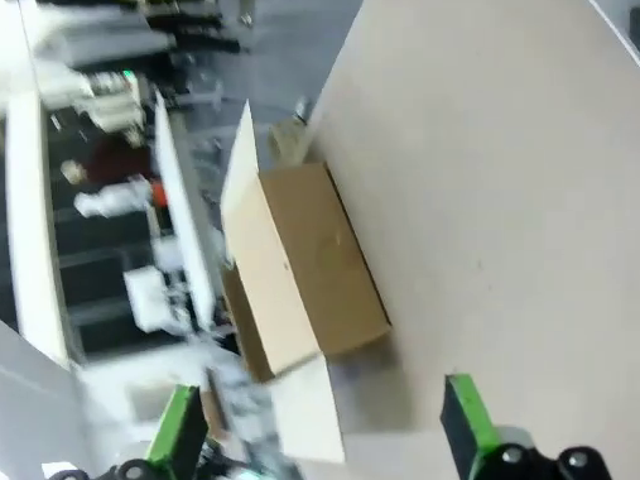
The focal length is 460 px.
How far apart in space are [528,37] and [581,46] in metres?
0.057

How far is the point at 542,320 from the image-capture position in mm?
375

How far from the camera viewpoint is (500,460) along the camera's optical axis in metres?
0.091

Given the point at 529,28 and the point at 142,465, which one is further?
the point at 529,28

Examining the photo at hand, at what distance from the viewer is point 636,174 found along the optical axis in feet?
0.852

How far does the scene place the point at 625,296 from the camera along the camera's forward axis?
28.4cm

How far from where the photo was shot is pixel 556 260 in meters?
0.349

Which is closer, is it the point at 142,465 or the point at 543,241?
the point at 142,465

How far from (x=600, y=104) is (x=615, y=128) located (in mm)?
21

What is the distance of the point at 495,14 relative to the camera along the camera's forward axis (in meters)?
0.352

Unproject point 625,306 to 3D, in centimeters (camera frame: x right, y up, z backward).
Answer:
(22.5, -4.5, -28.4)

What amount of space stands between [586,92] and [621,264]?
12.6cm

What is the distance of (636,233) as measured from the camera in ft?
0.877

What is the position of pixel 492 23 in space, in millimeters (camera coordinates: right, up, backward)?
(154, 192, -359)

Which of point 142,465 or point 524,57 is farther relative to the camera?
point 524,57

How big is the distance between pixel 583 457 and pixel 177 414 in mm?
105

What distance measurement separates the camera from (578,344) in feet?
1.099

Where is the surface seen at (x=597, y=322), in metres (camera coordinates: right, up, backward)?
(0.219, -0.062, -0.313)

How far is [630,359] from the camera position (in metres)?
0.282

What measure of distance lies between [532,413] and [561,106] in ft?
0.942

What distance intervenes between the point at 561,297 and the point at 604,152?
5.06 inches
